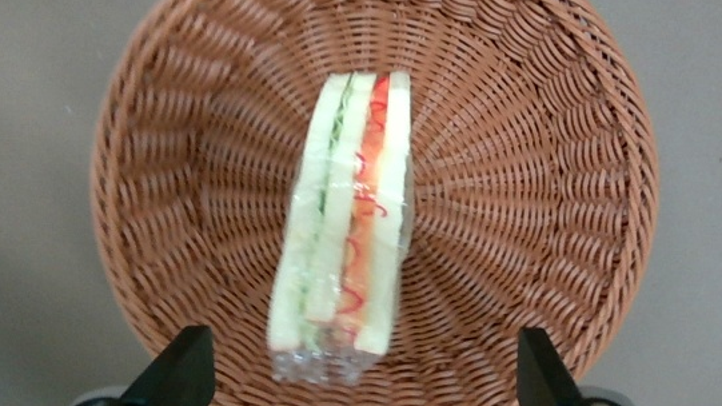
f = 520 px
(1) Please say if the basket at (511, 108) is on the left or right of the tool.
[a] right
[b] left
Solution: a
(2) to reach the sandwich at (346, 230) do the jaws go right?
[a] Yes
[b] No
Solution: b
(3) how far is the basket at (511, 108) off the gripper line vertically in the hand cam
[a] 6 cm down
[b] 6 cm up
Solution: b
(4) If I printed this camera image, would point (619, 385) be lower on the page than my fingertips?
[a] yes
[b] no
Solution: a
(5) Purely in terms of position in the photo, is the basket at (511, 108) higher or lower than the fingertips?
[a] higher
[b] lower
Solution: a
